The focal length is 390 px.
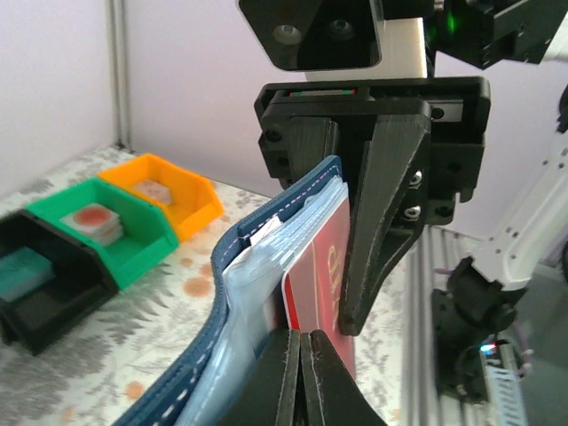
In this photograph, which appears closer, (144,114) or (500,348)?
(500,348)

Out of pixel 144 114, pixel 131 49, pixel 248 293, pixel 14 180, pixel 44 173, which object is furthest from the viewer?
pixel 144 114

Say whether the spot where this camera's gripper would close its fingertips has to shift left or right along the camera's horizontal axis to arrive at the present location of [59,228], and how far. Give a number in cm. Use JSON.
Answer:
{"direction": "left", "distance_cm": 30.3}

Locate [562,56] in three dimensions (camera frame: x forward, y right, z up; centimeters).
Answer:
(26.7, 20.0, 11.2)

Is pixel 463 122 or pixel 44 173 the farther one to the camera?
pixel 44 173

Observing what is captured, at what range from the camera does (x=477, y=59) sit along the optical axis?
0.220 metres

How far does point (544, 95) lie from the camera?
64.8cm

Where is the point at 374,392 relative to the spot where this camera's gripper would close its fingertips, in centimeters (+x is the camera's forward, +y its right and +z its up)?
(39.4, 11.2, -19.7)

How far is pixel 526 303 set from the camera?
0.677 meters

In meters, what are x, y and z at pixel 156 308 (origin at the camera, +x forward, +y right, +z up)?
(0.538, -0.177, -0.133)

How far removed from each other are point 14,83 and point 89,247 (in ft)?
1.086

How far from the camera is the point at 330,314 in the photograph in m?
0.121

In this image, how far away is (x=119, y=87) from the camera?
84.9cm

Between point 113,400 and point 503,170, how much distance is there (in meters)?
0.742

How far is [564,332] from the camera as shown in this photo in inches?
24.89

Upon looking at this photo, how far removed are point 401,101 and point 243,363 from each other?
116mm

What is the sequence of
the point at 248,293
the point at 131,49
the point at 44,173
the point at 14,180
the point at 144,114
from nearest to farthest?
the point at 248,293
the point at 14,180
the point at 44,173
the point at 131,49
the point at 144,114

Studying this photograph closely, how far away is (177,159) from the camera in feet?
3.036

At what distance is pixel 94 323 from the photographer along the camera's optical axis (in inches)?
19.75

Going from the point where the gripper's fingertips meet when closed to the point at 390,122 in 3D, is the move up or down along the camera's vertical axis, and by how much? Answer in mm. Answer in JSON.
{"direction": "up", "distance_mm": 68}

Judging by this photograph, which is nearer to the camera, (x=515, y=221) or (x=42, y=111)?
(x=515, y=221)

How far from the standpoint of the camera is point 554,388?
1.764ft

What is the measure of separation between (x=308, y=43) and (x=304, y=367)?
4.19 inches

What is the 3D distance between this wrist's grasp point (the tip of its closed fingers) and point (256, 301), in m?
0.020

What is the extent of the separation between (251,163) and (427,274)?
443mm

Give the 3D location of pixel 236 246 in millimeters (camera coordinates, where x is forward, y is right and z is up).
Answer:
(93, -11, -8)

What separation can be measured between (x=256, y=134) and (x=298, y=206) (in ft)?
2.447
